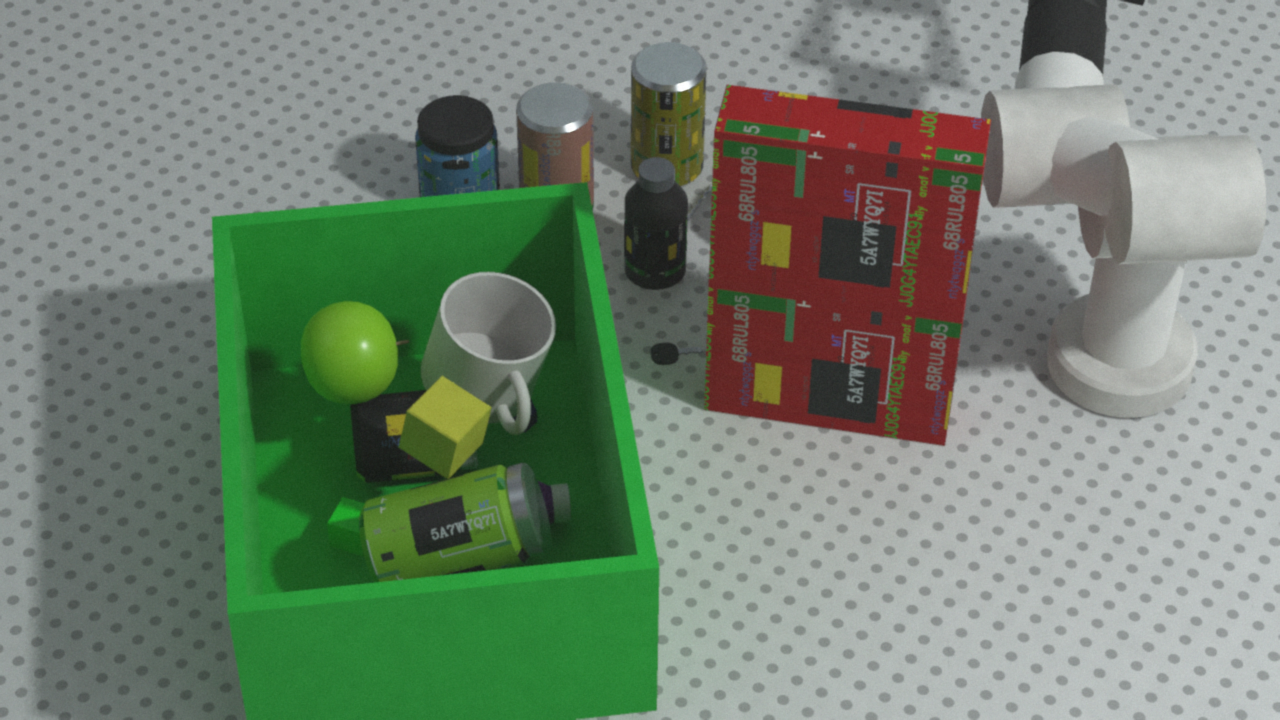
Q1. Say how far the jar at (456, 147) is from the bottle at (655, 227). Use a full sentence.
A1. Going straight from the jar at (456, 147) to the bottle at (655, 227) covers 19 cm.

Q2. i need the depth for the bottle at (655, 227)
Use a full sentence.
A2. The camera sees the bottle at (655, 227) at a depth of 218 cm.

Q3. In this picture, how far from the camera is the jar at (456, 147)? Use a full sentence.
A3. In this image, the depth of the jar at (456, 147) is roughly 222 cm.

Q4. Quick sanity check: the point at (657, 503) more than 490 cm out from the camera? Answer yes or no.
A4. no

